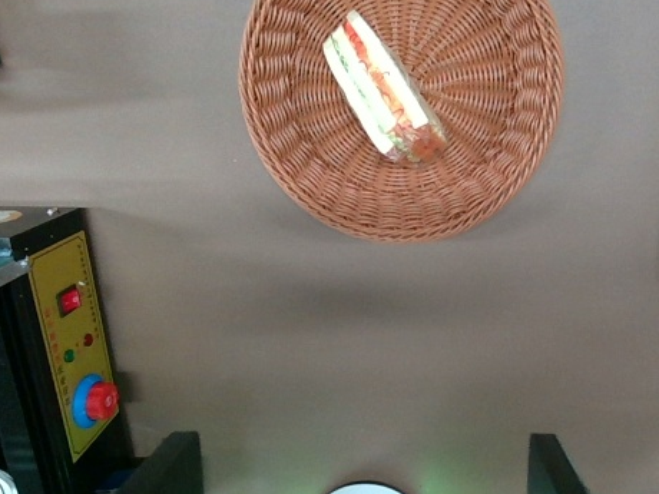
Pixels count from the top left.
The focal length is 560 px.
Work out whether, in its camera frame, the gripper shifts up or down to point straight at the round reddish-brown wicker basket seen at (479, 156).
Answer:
The gripper should go up.
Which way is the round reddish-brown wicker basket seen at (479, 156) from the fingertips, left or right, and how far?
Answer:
8.3 cm right, approximately.
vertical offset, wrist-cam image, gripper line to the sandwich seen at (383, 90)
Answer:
Offset is 14.4 cm up.
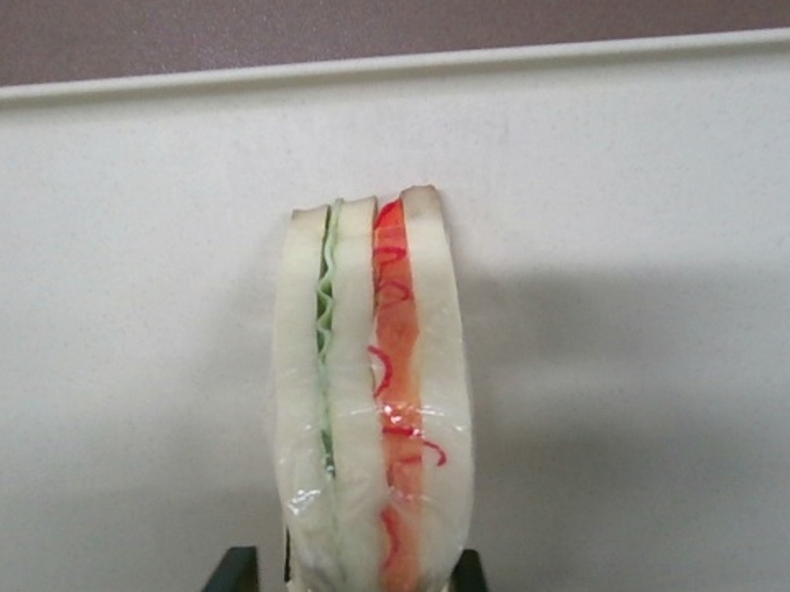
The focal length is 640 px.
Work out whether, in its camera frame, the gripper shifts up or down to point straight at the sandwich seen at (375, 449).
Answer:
The gripper should go up.
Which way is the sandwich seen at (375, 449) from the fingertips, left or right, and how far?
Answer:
0.6 cm right, approximately.
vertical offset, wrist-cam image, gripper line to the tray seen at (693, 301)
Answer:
Offset is 6.8 cm up.
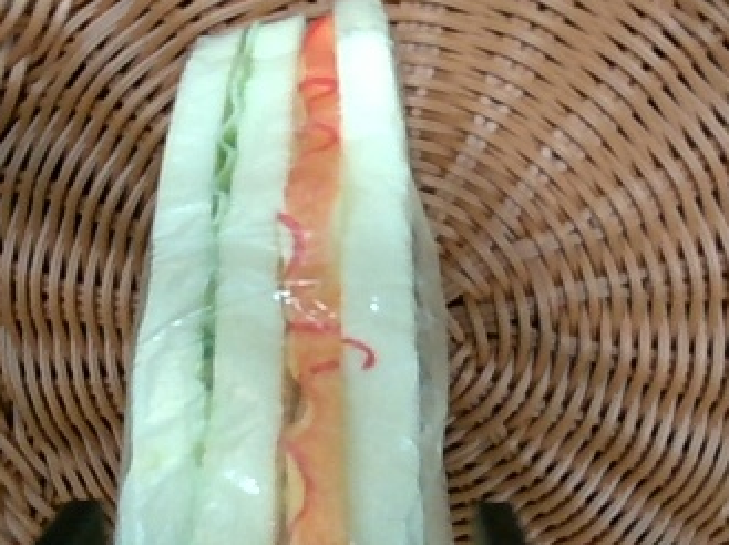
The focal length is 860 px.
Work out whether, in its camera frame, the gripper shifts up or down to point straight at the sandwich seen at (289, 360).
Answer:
The gripper should go up.
